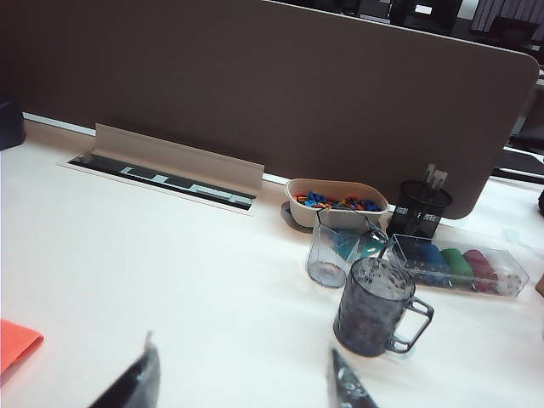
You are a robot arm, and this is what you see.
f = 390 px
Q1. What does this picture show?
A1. A white tabletop with a dark divider behind it holds a few cups and containers, with the tips of a gripper visible at the bottom.

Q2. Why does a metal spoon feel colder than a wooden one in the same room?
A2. Metal conducts heat away from your hand faster than wood does.

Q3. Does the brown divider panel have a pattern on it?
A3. No, it looks plain and evenly coloured.

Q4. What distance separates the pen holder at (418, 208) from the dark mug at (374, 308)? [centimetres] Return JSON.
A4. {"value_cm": 30}

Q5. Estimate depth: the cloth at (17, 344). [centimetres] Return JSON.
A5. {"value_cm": 39}

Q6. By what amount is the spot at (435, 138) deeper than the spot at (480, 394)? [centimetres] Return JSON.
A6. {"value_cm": 24}

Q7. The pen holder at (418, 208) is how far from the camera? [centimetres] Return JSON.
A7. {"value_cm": 68}

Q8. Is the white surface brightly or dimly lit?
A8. It is brightly lit, and parts of it look washed out.

